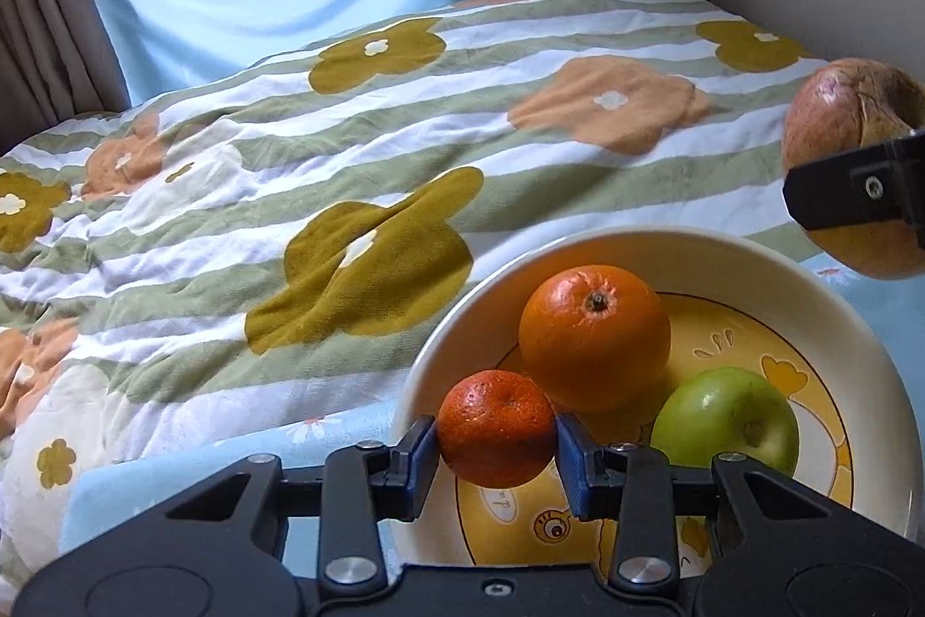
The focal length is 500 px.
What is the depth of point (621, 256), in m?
0.21
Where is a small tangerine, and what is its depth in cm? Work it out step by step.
Location: (496, 429)
Opposite edges: (436, 429), (555, 429)
Span in the image = 555 - 436 = 119 px
Actual span ≈ 3.3 cm
Distance from the camera = focal length × actual span / span in the image = 500 × 3.3 / 119 = 13.9 cm
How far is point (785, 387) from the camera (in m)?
0.18
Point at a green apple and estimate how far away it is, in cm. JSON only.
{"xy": [726, 419], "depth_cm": 14.1}
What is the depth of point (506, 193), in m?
0.53
